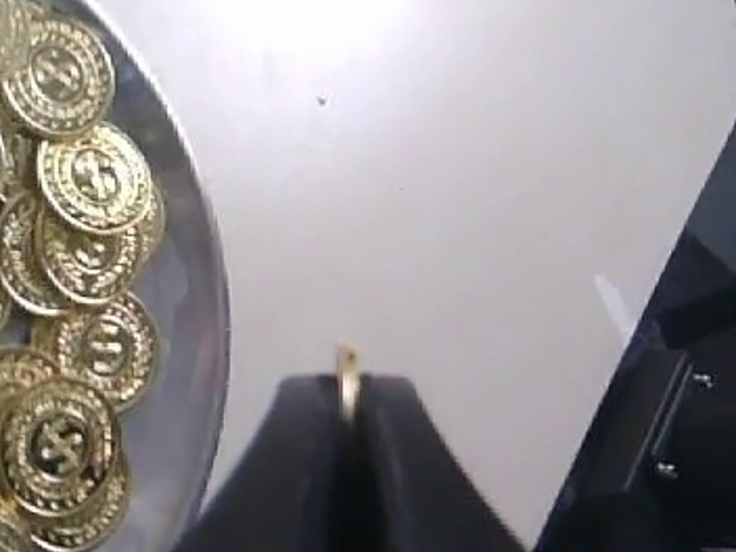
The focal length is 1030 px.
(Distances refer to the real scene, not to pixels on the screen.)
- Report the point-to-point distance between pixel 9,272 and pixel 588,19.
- About 39.0 cm
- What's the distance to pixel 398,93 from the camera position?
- About 40.4 cm
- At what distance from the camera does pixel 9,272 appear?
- About 25.3 cm
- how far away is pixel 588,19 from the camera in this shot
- About 55.3 cm
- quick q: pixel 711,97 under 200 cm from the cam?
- Yes
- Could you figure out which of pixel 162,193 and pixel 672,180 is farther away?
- Pixel 672,180
